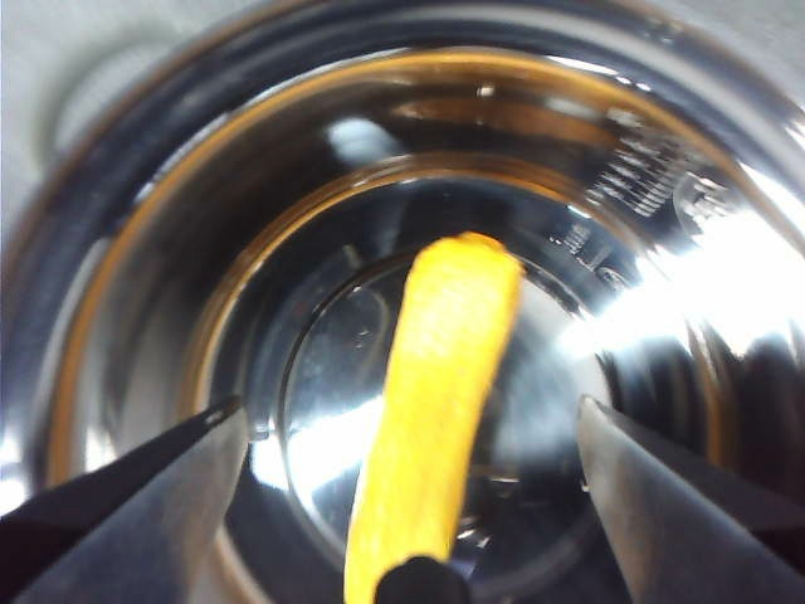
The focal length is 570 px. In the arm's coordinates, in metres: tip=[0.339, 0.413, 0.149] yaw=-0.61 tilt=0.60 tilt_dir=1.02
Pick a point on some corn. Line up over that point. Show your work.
Corn: pixel (442, 391)
Spot straight below the gripper: (417, 416)
Error right in the image ≈ 0.009 m
Error up in the image ≈ 0.009 m
Image right, in the arm's axes = (cos(yaw), sin(yaw)) = (cos(-0.61), sin(-0.61)) = (0.820, -0.573)
Image up, in the arm's axes = (-sin(yaw), cos(yaw)) = (0.573, 0.820)
Move = error right × image right + error up × image up = 0.009 × (0.820, -0.573) + 0.009 × (0.573, 0.820) = (0.013, 0.002) m
New position = tip + move = (0.339, 0.413) + (0.013, 0.002) = (0.352, 0.415) m
Length of the move = √(0.013² + 0.002²) = 0.013 m
Lined up before moving (within 0.02 m)? 0.013 < 0.02, so yes
